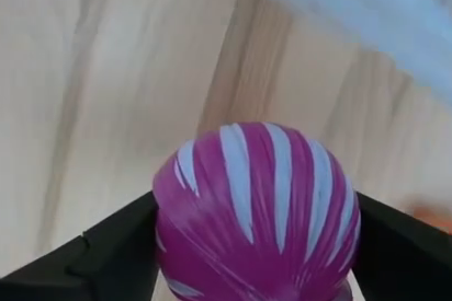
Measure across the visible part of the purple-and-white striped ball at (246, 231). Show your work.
Real size ~ 4.8 cm
Edges: (156, 231), (359, 231)
Apparent size = 359 - 156 = 203 px
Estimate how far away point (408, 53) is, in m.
0.134
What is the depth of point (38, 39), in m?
0.116
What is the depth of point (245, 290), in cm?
7.5
